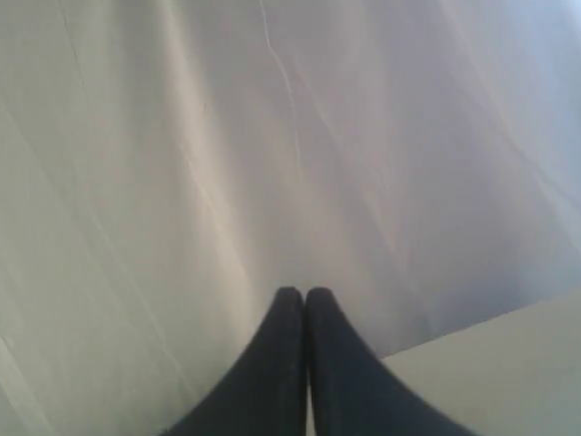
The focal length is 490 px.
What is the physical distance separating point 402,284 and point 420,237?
3.37 inches

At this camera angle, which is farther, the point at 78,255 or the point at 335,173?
the point at 78,255

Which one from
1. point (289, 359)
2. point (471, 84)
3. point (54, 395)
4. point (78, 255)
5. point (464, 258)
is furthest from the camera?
point (54, 395)

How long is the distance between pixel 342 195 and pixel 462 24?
31.8cm

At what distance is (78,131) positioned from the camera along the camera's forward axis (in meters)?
0.91

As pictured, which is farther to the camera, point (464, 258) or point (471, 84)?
point (464, 258)

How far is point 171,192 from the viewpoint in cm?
88.9

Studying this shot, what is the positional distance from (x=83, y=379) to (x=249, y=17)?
776 mm

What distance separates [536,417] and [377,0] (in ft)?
1.95

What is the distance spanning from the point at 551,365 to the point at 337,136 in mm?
438

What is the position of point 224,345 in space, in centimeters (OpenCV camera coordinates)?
(-12.1, 23.4, 92.9)

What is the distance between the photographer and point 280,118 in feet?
2.67

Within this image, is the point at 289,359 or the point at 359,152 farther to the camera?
the point at 359,152

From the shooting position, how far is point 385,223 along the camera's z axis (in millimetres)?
813

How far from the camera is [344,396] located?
0.07 metres

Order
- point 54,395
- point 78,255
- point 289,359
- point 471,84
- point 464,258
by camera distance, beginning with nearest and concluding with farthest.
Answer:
point 289,359, point 471,84, point 464,258, point 78,255, point 54,395

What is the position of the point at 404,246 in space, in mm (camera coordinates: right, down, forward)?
(187, 46, 814)

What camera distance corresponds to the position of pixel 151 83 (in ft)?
2.79

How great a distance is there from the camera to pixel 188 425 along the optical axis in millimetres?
71

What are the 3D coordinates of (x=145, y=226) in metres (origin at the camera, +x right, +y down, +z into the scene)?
(-0.267, 0.014, 0.917)

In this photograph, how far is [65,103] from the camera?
2.944 feet

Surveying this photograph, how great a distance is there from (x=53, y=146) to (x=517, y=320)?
0.83 metres

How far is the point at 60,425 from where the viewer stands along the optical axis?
1068 mm
